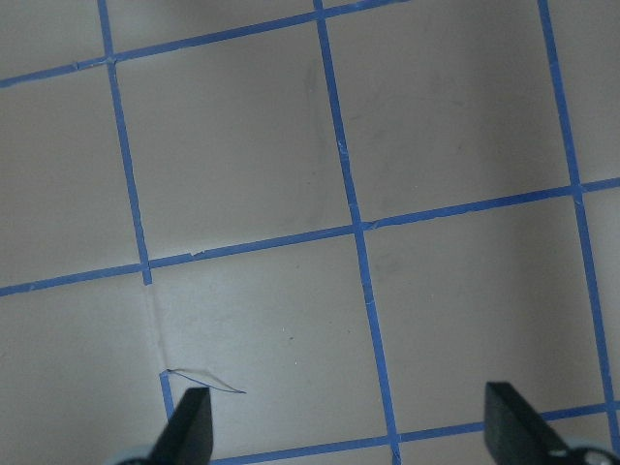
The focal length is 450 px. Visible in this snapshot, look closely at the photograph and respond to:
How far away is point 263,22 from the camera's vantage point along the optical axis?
500 millimetres

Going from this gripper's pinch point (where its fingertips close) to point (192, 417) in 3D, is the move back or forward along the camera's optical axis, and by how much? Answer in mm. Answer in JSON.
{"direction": "back", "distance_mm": 35}

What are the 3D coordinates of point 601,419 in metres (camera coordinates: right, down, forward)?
(0.316, 0.205, 0.489)

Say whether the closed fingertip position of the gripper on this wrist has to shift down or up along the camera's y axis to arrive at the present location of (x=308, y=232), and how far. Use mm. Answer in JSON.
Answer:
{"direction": "up", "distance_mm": 58}

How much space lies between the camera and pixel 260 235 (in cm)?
50.7

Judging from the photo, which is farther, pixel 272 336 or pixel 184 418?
pixel 272 336

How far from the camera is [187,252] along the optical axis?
513 millimetres

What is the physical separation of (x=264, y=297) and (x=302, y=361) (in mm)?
84

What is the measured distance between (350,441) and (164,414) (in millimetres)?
216

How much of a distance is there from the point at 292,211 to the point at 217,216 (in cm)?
8.5

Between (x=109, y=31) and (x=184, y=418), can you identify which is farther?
(x=109, y=31)

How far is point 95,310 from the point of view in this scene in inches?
20.53

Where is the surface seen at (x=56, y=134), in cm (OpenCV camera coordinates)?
(-29.4, -11.3, 51.8)

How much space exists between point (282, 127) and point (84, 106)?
0.753ft

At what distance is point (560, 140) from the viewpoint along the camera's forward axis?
48.4 cm

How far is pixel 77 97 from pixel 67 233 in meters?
0.158

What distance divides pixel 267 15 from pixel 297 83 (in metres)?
0.083

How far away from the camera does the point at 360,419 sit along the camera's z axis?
1.659 ft

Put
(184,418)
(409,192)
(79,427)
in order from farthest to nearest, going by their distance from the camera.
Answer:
1. (79,427)
2. (409,192)
3. (184,418)

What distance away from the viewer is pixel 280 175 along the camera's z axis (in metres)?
0.503

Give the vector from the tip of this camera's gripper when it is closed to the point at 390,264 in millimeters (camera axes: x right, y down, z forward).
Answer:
(75, -22, 339)

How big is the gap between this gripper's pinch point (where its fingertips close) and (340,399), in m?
0.371

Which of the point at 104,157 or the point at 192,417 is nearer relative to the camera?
the point at 192,417

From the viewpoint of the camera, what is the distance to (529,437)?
11.4cm

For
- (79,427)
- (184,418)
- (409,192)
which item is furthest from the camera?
(79,427)

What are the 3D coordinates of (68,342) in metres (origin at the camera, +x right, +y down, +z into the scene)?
(-0.285, 0.128, 0.525)

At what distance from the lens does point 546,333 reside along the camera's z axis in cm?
49.0
